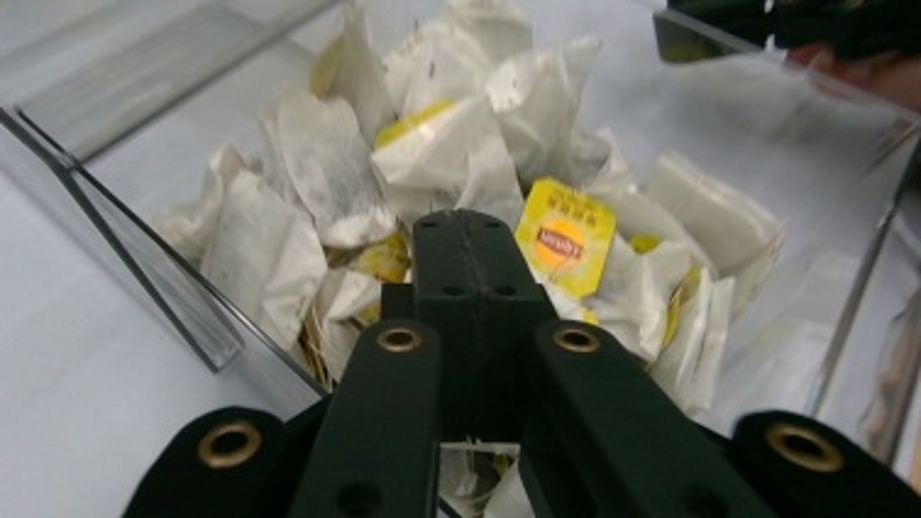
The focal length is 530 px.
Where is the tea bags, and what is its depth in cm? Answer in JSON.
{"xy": [436, 162], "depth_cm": 15.4}
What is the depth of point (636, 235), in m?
0.163
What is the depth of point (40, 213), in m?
0.235
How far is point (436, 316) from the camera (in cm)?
8.2
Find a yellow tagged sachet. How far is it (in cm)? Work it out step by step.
Position in the image: (563, 235)
Edges: (522, 220), (606, 259)
Size in pixels = sqrt((606 - 522)^2 + (259 - 220)^2) = 93 px
True size ≈ 2.7 cm
Depth = focal length * true size / size in pixels = 530 * 2.7 / 93 = 15.4 cm
